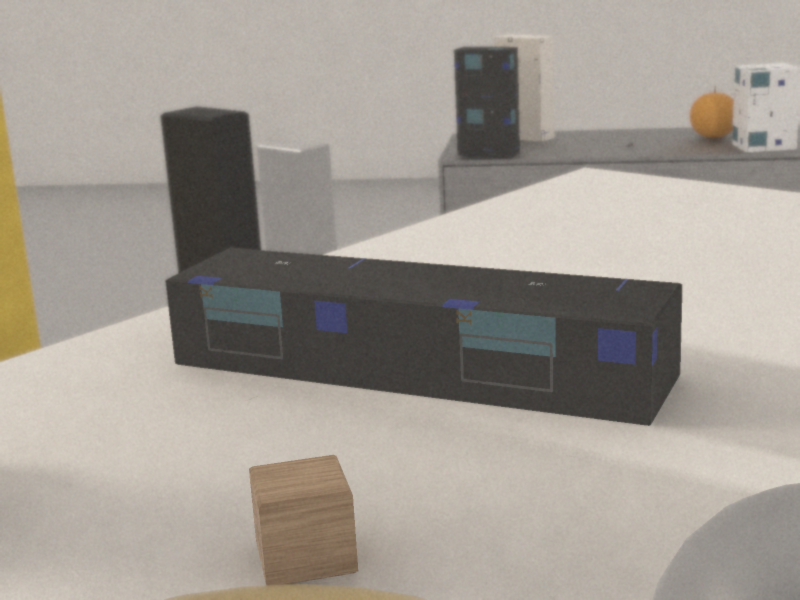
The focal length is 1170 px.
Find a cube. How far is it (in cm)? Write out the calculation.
Location: (303, 520)
Endpoints: (255, 527), (353, 513)
Apparent size = √((353 - 255)² + (527 - 513)²) = 99 px
Real size ≈ 2.6 cm
Distance = focal length · real size / apparent size = 1170 · 2.6 / 99 = 30.7 cm
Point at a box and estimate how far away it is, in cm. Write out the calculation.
Location: (434, 330)
Endpoints: (169, 315), (680, 355)
Apparent size = √((680 - 169)² + (355 - 315)²) = 513 px
Real size ≈ 19.8 cm
Distance = focal length · real size / apparent size = 1170 · 19.8 / 513 = 45.2 cm
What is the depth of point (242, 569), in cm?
32.0
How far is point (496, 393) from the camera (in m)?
0.415
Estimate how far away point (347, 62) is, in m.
3.865
